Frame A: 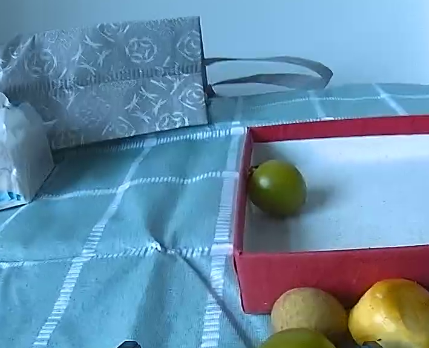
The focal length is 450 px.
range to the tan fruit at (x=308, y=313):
16.6 cm
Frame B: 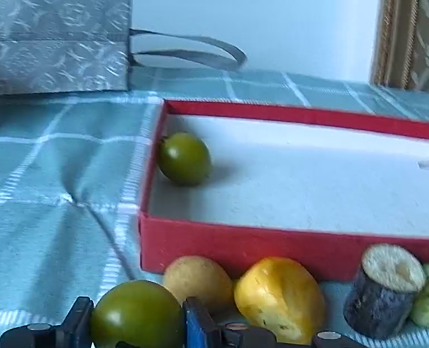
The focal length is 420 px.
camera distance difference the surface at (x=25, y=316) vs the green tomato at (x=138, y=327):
4.4 cm
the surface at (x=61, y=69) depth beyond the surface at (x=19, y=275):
24.0 cm
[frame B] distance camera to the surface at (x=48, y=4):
41.0 cm
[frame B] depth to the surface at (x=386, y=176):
33.2 cm
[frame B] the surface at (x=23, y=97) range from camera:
43.8 cm
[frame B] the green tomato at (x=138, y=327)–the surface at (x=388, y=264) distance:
12.3 cm
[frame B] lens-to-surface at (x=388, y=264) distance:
18.4 cm
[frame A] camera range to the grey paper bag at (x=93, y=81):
46.6 cm
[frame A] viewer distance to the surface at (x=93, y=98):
46.3 cm
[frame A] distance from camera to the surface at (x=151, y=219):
30.3 cm
